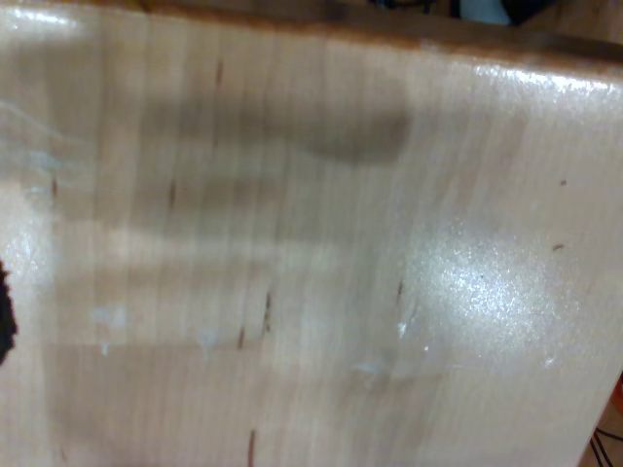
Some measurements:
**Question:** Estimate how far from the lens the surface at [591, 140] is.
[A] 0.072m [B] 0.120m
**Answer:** B

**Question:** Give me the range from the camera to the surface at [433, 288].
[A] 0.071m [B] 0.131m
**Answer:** B

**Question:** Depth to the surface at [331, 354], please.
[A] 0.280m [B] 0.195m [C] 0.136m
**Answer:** C

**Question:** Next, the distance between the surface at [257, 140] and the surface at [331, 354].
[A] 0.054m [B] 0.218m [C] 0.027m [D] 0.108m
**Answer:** A

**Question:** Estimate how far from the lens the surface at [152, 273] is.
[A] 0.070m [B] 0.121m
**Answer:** B

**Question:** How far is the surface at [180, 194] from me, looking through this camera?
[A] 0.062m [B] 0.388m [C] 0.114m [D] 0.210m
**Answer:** C

